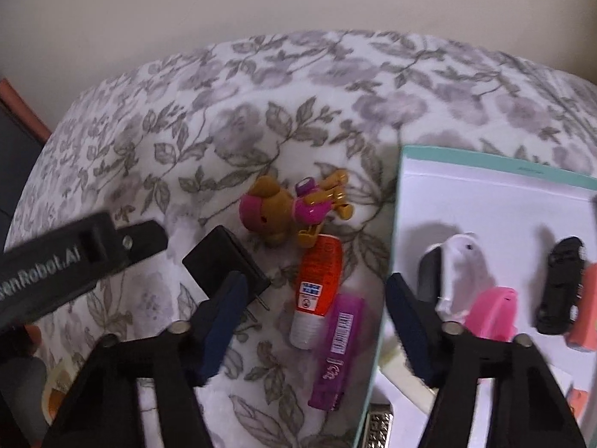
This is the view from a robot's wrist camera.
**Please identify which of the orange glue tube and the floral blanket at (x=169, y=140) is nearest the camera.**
orange glue tube

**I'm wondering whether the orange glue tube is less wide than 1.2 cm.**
No.

